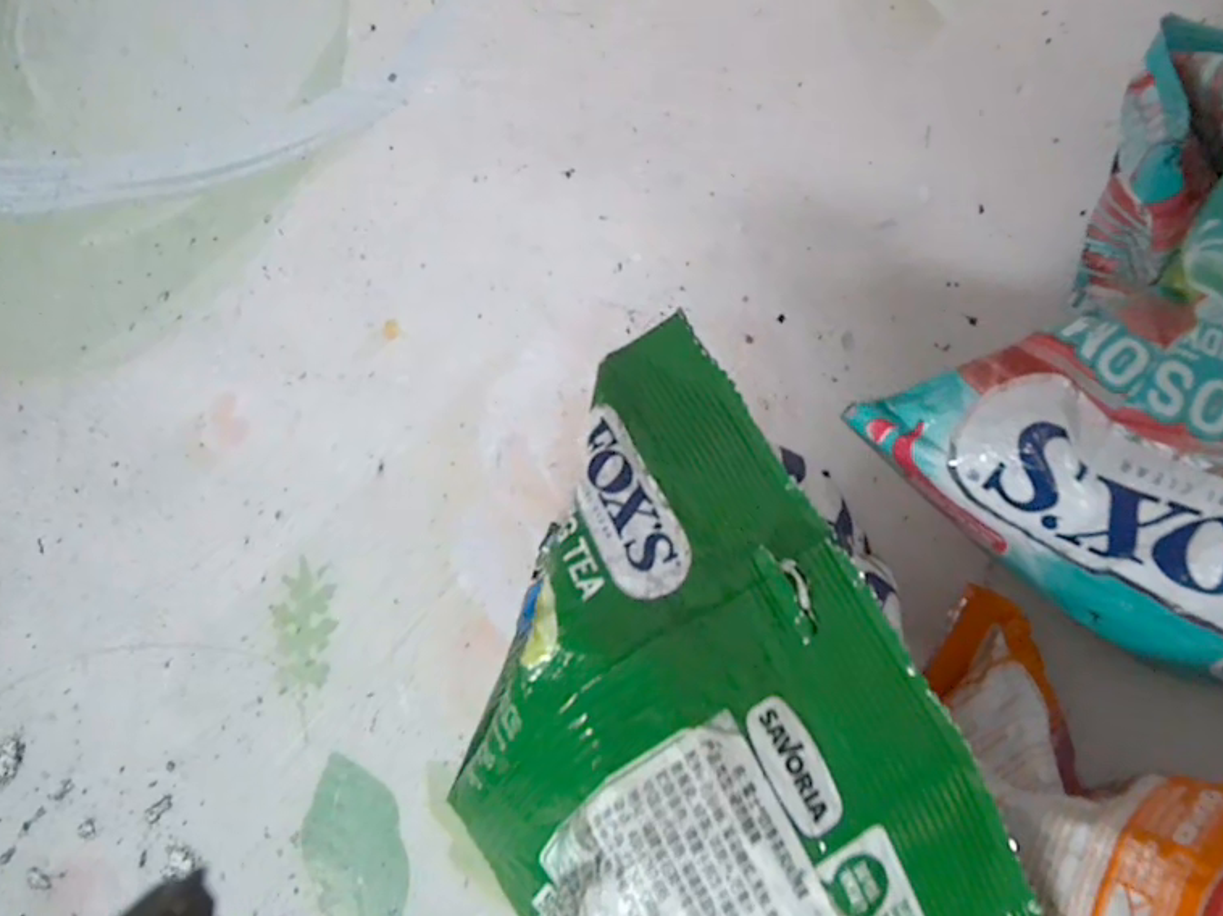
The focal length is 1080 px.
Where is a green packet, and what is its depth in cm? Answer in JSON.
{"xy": [720, 799], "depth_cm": 18.1}
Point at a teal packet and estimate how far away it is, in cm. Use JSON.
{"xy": [1172, 449], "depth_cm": 20.2}
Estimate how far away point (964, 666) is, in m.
0.25
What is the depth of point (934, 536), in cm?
27.4
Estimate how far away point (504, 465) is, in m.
0.31
